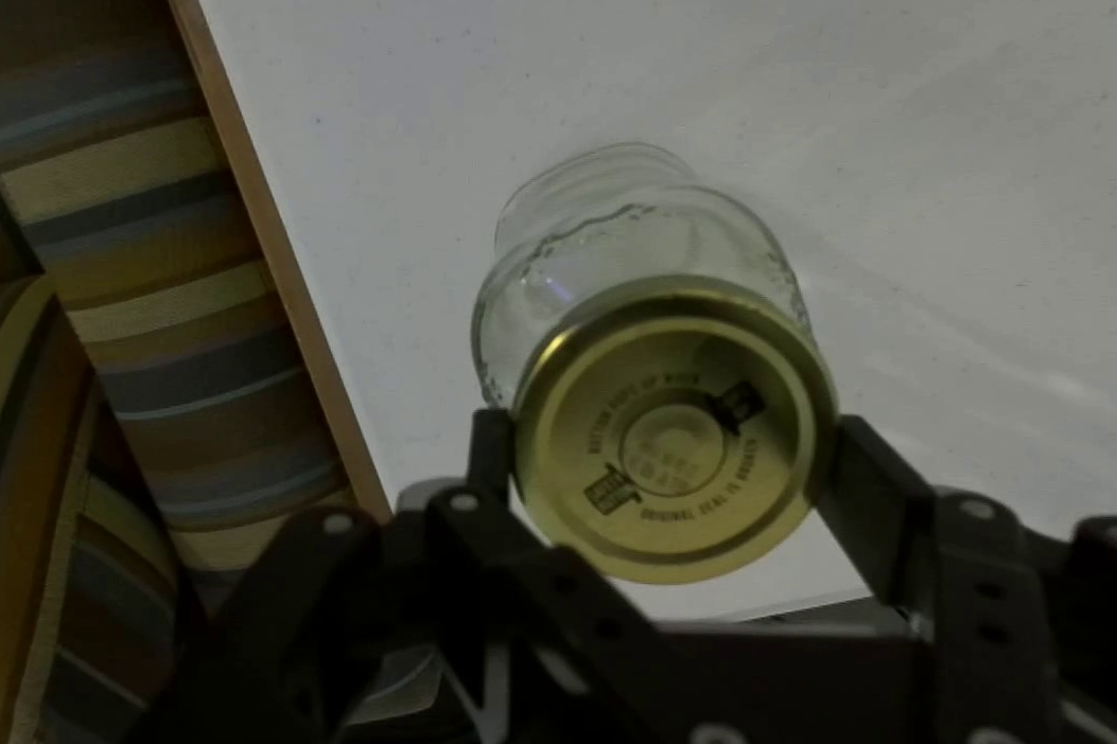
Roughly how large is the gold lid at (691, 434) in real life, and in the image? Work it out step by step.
True size ≈ 6.4 cm
Opposite edges: (518, 391), (824, 467)
Size in pixels = √((824 - 518)² + (467 - 391)²) = 315 px
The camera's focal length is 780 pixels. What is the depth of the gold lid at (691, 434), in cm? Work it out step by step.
Depth = focal length × true size / size in pixels = 780 × 6.4 / 315 = 15.8 cm
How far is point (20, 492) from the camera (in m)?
0.40
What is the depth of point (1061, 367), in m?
0.33
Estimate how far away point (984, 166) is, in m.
0.30
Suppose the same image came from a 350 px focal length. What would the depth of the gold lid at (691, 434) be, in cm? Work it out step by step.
Depth = focal length × true size / size in pixels = 350 × 6.4 / 315 = 7.1 cm
